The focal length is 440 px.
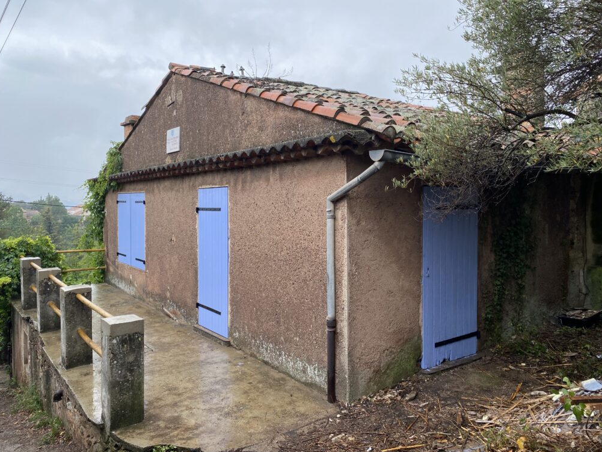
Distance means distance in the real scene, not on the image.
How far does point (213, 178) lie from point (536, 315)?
534cm

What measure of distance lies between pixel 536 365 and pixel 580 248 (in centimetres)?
273

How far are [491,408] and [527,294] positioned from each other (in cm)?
276

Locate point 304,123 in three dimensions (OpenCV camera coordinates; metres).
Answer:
(0.03, -1.17, 5.06)

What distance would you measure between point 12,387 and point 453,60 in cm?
1060

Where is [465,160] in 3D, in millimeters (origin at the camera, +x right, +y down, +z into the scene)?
(1511, -596, 4050)

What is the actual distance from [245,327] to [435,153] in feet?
11.8

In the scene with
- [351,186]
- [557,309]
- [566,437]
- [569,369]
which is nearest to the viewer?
[566,437]

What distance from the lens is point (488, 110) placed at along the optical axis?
3.87 meters

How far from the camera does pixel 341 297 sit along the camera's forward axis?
15.0 ft

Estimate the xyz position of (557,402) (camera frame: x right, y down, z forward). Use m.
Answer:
(2.38, 1.64, 4.09)

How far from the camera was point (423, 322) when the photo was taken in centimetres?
514

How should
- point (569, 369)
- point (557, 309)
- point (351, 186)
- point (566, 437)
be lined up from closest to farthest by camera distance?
point (566, 437) → point (351, 186) → point (569, 369) → point (557, 309)

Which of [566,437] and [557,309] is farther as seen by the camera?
[557,309]

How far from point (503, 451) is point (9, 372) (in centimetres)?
1136

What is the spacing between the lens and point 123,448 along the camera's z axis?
152 inches

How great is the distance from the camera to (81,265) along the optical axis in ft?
44.5

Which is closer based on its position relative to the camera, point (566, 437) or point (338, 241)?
point (566, 437)

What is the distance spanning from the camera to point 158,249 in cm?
864

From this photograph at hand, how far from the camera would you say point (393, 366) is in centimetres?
491

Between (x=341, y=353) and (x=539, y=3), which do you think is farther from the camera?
(x=341, y=353)

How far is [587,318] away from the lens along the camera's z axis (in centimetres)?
654

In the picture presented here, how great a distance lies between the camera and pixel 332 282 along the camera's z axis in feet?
15.0
